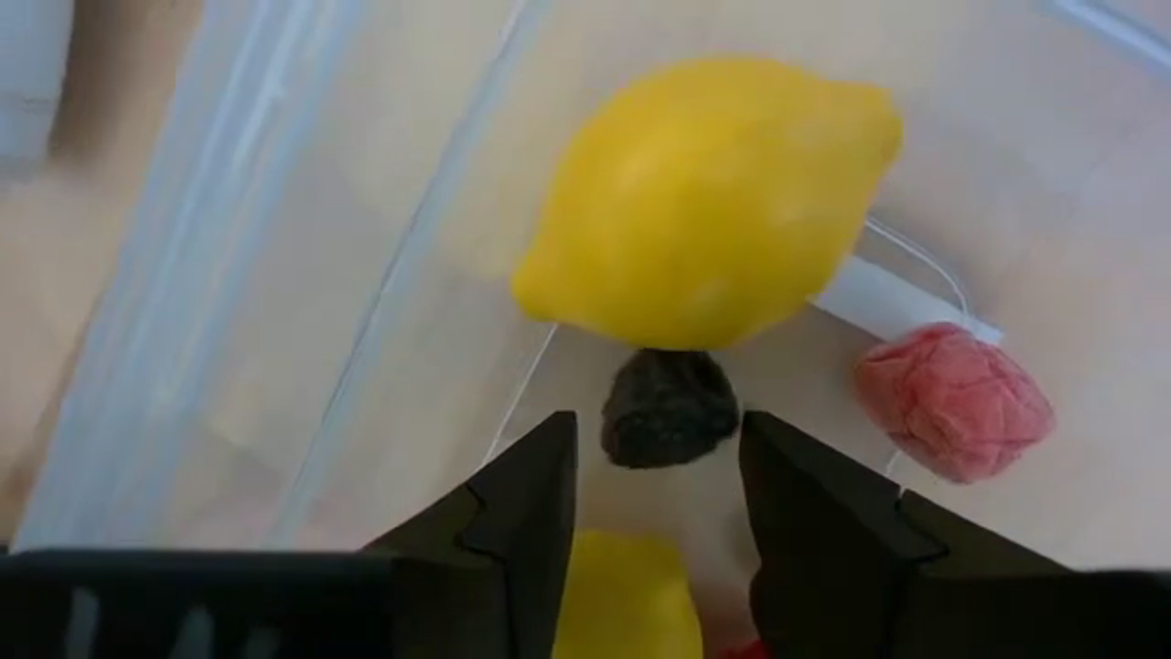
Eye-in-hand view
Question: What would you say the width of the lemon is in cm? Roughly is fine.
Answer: 5

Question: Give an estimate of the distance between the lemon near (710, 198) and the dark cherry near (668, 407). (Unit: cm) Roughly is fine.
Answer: 4

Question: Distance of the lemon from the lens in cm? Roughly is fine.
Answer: 8

